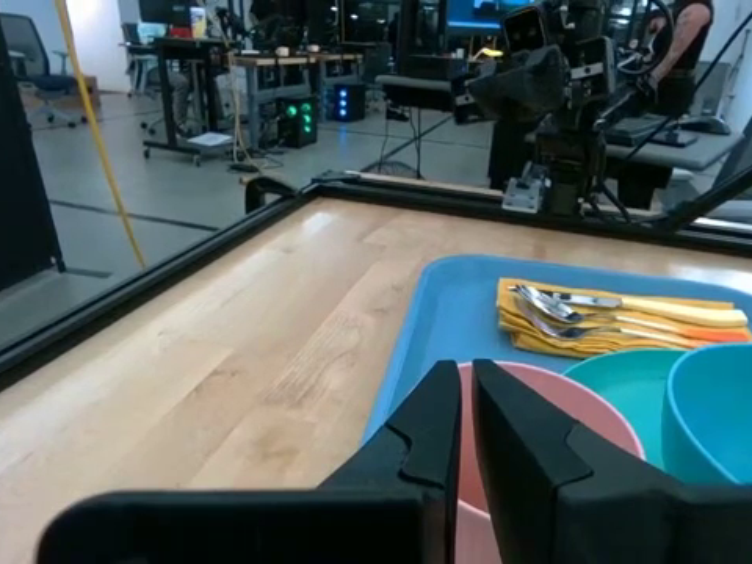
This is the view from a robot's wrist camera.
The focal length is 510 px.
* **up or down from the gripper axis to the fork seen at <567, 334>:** Down.
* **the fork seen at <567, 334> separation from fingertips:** 34.2 cm.
